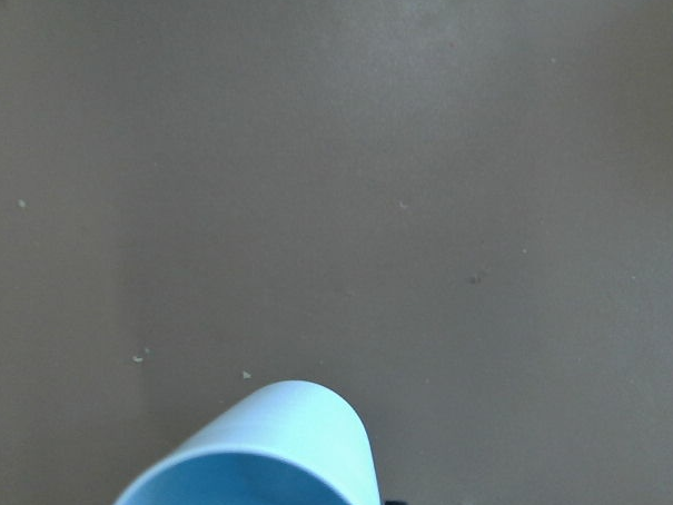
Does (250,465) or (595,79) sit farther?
(595,79)

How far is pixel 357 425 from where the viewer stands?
8.48 inches

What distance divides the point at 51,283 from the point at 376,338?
147mm

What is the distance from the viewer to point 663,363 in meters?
0.223

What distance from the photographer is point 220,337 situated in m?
0.227

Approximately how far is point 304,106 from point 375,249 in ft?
0.239

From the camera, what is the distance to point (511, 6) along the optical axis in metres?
0.236

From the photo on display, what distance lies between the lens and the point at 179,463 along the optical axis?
0.194 m

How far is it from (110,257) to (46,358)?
0.173ft

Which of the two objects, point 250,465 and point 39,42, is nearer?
point 250,465

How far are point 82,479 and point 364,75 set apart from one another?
219mm

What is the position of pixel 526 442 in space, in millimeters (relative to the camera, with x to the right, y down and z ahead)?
(82, 82, 222)

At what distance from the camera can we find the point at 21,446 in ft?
0.739

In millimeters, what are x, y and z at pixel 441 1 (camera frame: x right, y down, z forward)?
(48, -116, 236)

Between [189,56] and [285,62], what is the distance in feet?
0.145

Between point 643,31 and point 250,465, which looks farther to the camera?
point 643,31

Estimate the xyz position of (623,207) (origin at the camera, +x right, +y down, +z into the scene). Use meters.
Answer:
(0.127, -0.020, 0.229)

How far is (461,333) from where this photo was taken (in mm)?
226

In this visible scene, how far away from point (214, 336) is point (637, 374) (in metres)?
0.185

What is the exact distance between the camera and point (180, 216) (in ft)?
0.759

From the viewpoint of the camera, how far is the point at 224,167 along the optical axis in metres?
0.232
